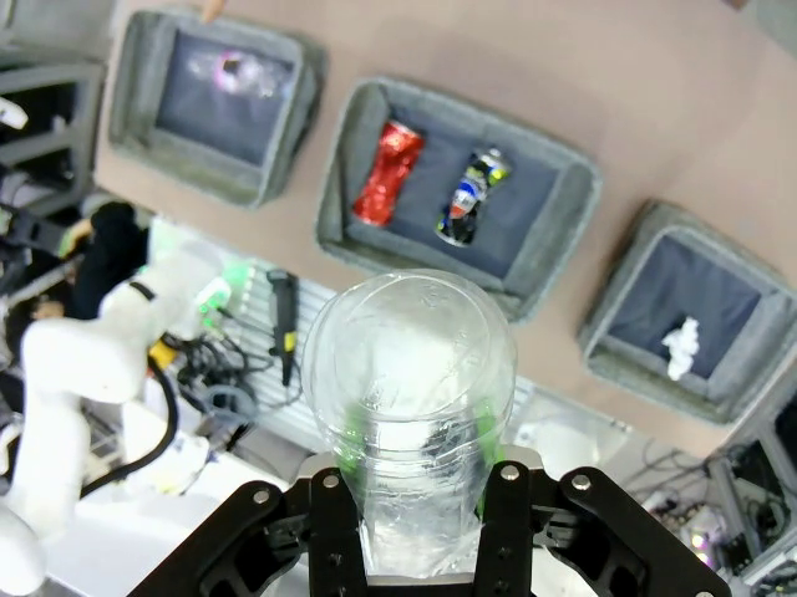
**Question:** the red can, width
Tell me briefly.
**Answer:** Best guess: 4.0 centimetres.

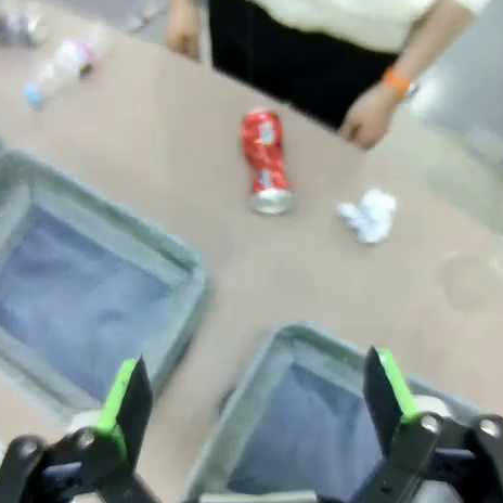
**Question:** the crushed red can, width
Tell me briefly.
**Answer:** Best guess: 4.1 centimetres.

